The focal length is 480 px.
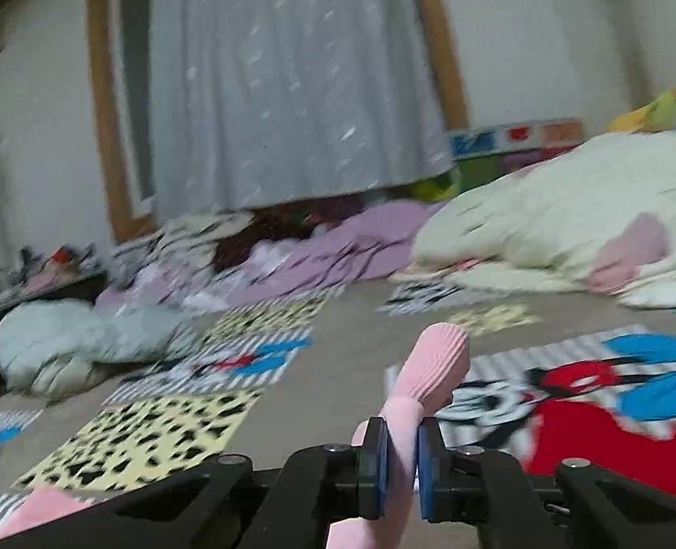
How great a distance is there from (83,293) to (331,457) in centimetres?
213.0

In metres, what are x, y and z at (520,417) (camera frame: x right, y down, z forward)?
(0.169, 0.133, 0.417)

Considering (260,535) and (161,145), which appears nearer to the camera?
(260,535)

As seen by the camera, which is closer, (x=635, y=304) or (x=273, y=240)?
(x=635, y=304)

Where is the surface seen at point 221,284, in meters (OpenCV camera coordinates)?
(-0.355, 0.028, 1.444)

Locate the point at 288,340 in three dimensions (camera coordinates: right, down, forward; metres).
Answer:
(-0.094, 0.122, 0.896)

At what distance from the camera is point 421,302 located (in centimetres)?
96.6

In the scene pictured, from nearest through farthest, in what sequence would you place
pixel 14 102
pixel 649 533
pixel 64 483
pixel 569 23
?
pixel 649 533
pixel 64 483
pixel 569 23
pixel 14 102

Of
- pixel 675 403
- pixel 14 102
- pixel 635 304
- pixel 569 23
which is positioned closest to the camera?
pixel 675 403

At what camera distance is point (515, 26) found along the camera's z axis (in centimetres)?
161.6

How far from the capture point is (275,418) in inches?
21.69

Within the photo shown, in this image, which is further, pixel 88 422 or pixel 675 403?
pixel 88 422

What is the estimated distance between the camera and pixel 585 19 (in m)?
1.560

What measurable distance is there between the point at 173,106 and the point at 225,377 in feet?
4.683

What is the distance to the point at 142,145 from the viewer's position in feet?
6.426

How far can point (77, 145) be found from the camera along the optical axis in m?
1.969

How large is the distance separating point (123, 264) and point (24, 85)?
1.160 m

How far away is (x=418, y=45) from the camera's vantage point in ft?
5.378

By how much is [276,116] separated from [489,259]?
107.1 cm

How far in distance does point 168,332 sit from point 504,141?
4.364 ft

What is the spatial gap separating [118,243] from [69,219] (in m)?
0.320

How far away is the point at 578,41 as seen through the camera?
158.3 centimetres

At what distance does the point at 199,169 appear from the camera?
179.7 centimetres
